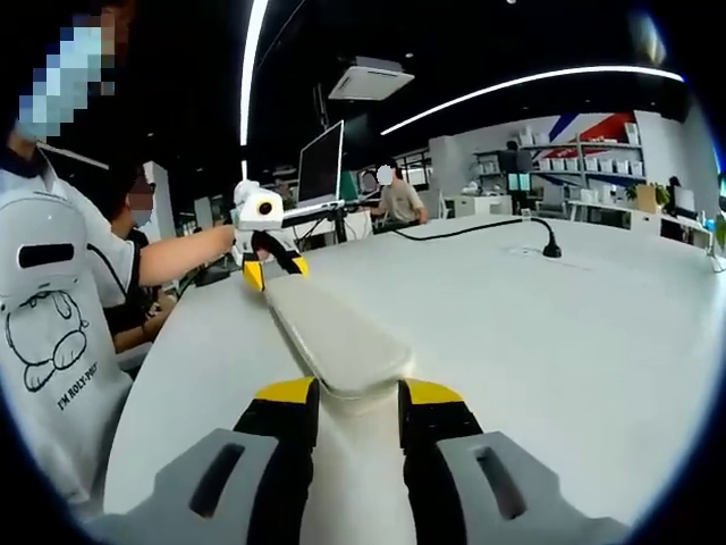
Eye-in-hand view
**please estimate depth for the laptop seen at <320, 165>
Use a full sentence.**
The range from the camera to the laptop seen at <320, 165> is 703 mm.

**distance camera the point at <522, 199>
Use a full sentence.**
The point at <522, 199> lies at roughly 3147 mm from the camera.

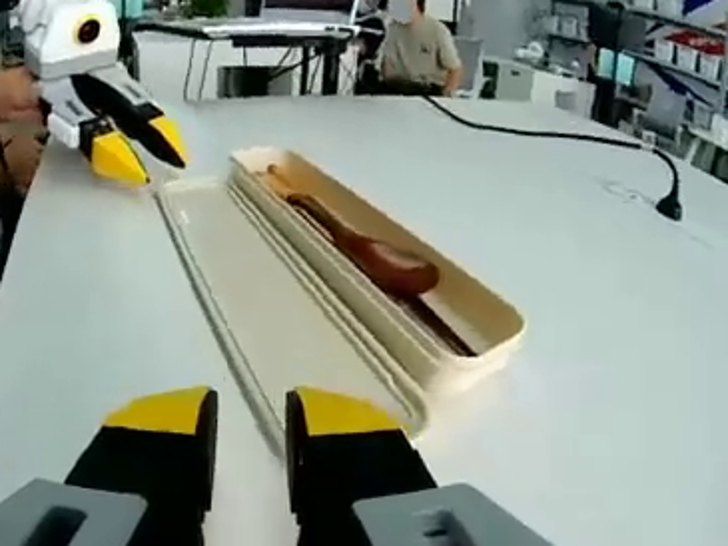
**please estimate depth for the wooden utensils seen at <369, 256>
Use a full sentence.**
The range from the camera to the wooden utensils seen at <369, 256> is 213 mm.

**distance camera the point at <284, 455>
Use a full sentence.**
The point at <284, 455> lies at roughly 129 mm from the camera.

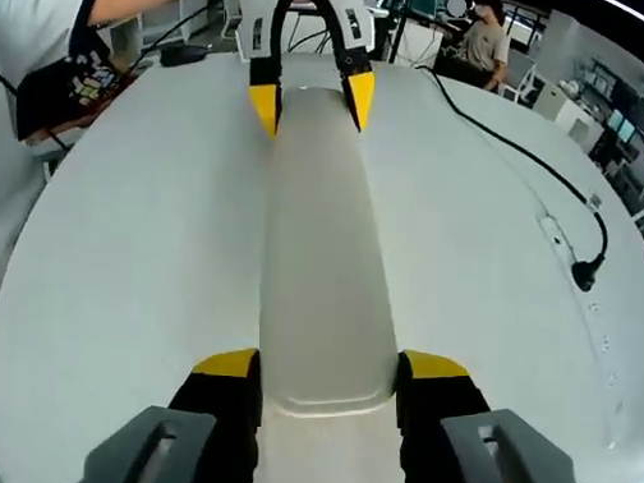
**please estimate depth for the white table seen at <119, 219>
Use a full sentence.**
The range from the camera to the white table seen at <119, 219> is 173 mm.

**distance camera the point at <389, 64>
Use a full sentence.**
The point at <389, 64> lies at roughly 485 mm from the camera.

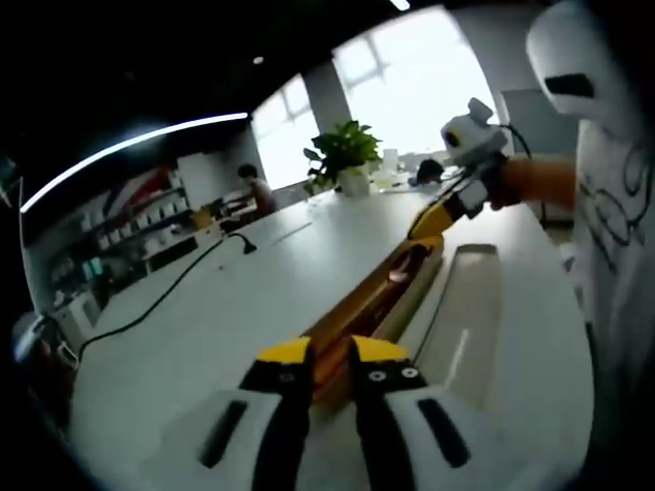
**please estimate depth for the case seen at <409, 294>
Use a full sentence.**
The range from the camera to the case seen at <409, 294> is 161 mm.

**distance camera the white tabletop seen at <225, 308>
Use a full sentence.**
The white tabletop seen at <225, 308> lies at roughly 269 mm from the camera.

